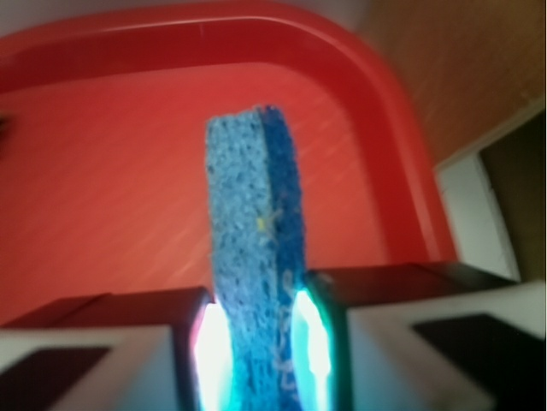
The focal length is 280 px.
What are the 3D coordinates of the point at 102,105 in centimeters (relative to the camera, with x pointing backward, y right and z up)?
(-10.9, -6.3, 4.1)

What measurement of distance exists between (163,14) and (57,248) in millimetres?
95

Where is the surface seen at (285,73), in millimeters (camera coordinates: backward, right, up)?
(-119, 11, 58)

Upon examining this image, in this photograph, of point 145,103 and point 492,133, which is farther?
point 145,103

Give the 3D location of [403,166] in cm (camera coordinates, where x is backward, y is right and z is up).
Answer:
(-9.2, 4.8, 1.4)

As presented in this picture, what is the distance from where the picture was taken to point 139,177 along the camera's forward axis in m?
0.103

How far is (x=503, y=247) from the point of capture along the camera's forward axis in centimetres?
11.2

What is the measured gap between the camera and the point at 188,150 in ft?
0.352

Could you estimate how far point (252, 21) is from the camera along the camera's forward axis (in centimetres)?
10.6

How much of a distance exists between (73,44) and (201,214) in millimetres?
84

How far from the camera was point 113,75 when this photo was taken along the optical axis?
11.3 centimetres

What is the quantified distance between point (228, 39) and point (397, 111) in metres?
0.071

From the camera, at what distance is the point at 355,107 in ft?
0.356

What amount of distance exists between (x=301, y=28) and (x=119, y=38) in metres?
0.071

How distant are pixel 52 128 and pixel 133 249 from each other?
0.060 metres

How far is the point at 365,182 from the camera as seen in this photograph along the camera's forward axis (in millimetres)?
105

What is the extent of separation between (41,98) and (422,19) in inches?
5.91

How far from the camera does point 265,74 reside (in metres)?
0.118

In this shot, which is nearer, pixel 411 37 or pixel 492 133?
pixel 492 133

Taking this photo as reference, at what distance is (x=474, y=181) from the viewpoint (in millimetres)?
119
